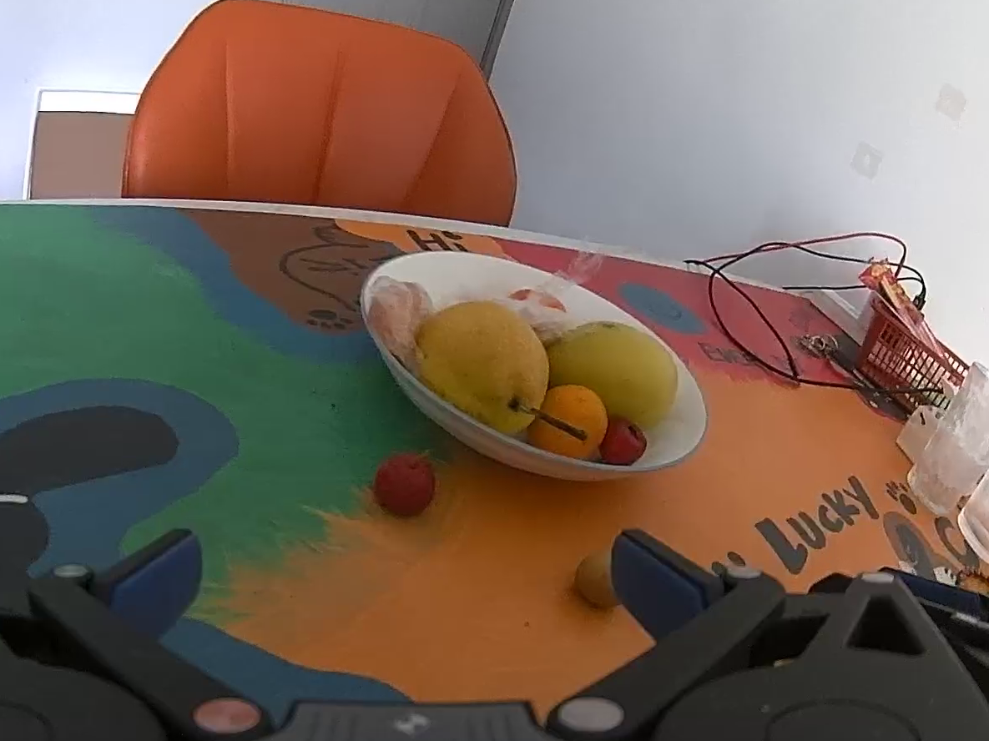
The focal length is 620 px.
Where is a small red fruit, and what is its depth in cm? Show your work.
Pixel: (404, 484)
Edge pixels: (396, 517), (412, 453)
Size in pixels = √((412 − 396)² + (517 − 453)²) = 66 px
Actual size ≈ 2.8 cm
Depth = focal length × actual size ÷ size in pixels = 620 × 2.8 ÷ 66 = 26.3 cm
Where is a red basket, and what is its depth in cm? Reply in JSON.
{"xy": [905, 345], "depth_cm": 57.6}
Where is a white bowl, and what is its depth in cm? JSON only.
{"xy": [457, 269], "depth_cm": 39.4}
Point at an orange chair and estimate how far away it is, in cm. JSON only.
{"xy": [325, 114], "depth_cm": 72.1}
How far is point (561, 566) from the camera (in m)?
0.26
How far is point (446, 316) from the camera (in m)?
0.28
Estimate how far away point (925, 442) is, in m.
0.44
